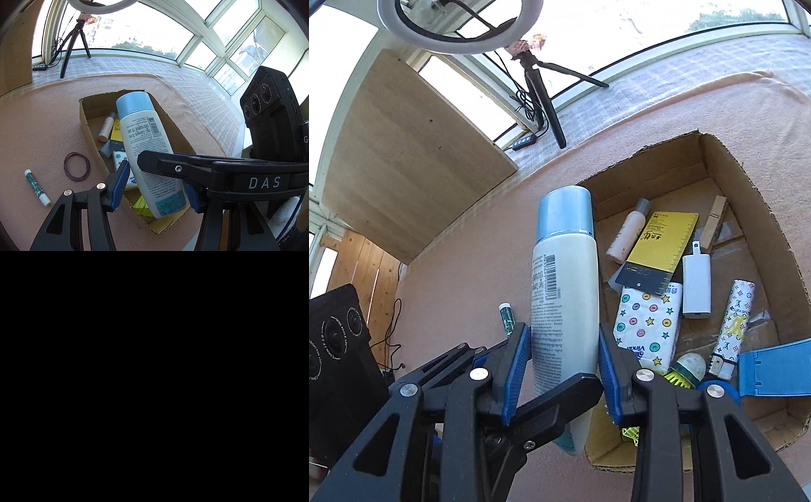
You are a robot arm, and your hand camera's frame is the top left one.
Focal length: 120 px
Distance of the light blue cap seen at (x=135, y=103) from the lens?
(a) 129 mm
(b) 239 mm
(c) 69 mm
(d) 443 mm
-> (a)
Distance of the open cardboard box seen at (x=85, y=124) from the lens?
(a) 84 mm
(b) 314 mm
(c) 43 mm
(d) 162 mm
-> (d)
Distance of pixel (x=213, y=144) from the lens?
(a) 756 mm
(b) 416 mm
(c) 229 mm
-> (b)
